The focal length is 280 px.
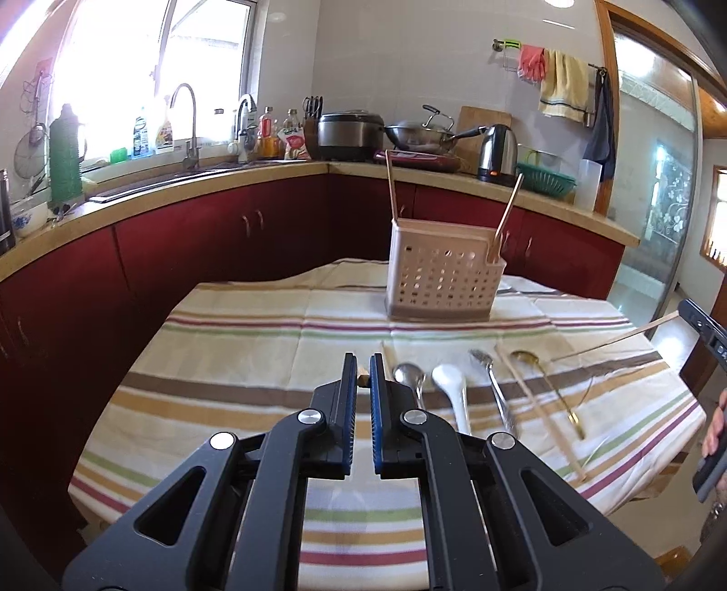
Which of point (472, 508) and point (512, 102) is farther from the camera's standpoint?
point (512, 102)

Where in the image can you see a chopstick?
[362, 378]

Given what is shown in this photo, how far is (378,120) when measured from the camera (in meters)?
1.091

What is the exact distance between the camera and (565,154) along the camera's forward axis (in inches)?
37.97

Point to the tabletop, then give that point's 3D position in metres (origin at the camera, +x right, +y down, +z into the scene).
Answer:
(236, 346), at (-0.178, 0.074, 0.358)

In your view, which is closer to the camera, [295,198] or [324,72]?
[295,198]

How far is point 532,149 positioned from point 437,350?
105.0 centimetres

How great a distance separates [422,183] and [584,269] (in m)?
0.615

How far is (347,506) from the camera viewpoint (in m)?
0.189

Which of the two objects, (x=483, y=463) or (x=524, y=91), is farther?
(x=524, y=91)

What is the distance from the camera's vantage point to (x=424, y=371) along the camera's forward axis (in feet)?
1.132

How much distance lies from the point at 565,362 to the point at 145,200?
0.853 meters

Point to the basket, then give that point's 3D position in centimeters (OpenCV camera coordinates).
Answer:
(442, 272), at (11.7, -3.0, 40.4)

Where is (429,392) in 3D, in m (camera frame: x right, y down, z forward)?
(0.079, 0.119, 0.314)

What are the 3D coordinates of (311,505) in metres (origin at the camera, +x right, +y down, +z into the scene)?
(-0.045, 0.183, 0.187)

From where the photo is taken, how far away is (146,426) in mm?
217

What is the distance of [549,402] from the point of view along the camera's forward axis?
0.290 metres

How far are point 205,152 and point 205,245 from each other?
0.755 m

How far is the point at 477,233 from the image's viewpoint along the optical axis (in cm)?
43.5

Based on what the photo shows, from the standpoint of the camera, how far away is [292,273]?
1006 millimetres
